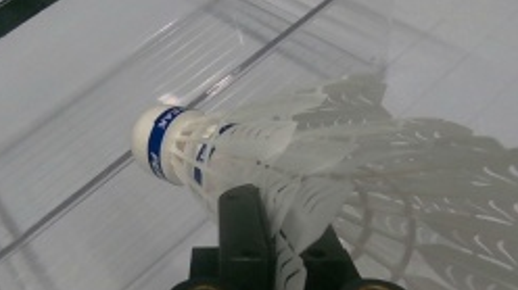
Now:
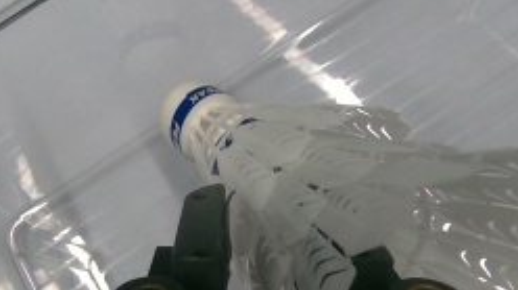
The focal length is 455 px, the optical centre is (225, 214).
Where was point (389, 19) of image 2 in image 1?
[160, 51]
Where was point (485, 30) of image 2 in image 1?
[208, 47]
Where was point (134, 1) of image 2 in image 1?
[24, 68]
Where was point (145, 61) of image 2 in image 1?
[28, 95]
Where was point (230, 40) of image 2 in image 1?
[76, 76]
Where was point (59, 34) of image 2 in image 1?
out of view
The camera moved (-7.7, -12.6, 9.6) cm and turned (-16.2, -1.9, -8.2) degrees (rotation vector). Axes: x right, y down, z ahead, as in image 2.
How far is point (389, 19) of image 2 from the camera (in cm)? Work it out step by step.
In image 1: (160, 51)
Lens distortion: small
Corrected for the turn = (160, 51) rotated by (16.2, 1.9, 8.2) degrees = (204, -122)
Parallax in x = 204 - 389 = -185 px
Pixels from centre = 204 - 225 = -21 px
Depth = (focal length · move right - pixels from centre · move ahead) / parallax = (455 · (-7.7) - (-21) · 9.6) / (-185) = (-3503.5 - (-201.6)) / (-185) = -3301.9 / (-185) = 17.8 cm
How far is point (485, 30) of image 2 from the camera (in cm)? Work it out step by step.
In image 1: (208, 47)
Lens distortion: small
Corrected for the turn = (208, 47) rotated by (16.2, 1.9, 8.2) degrees = (260, -120)
Parallax in x = 260 - 485 = -225 px
Pixels from centre = 260 - 225 = 35 px
Depth = (focal length · move right - pixels from centre · move ahead) / parallax = (455 · (-7.7) - 35 · 9.6) / (-225) = (-3503.5 - 336) / (-225) = -3839.5 / (-225) = 17.1 cm
